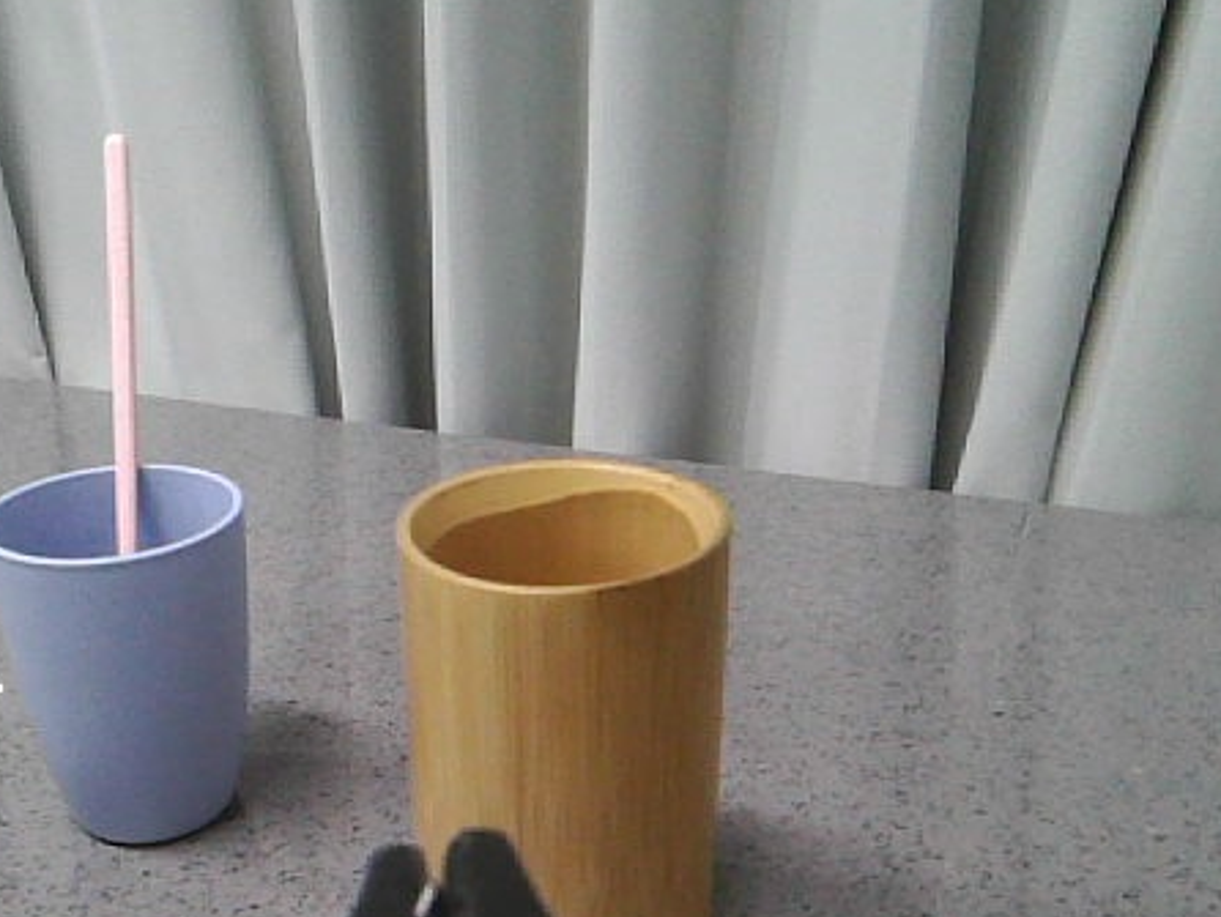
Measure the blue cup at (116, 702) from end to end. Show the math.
Actual size ≈ 11.9 cm
Endpoints: (105, 468), (124, 840)
Size in the image = √((124 - 105)² + (840 - 468)²) = 372 px
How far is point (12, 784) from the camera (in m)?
0.461
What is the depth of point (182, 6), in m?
0.734
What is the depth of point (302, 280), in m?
0.809
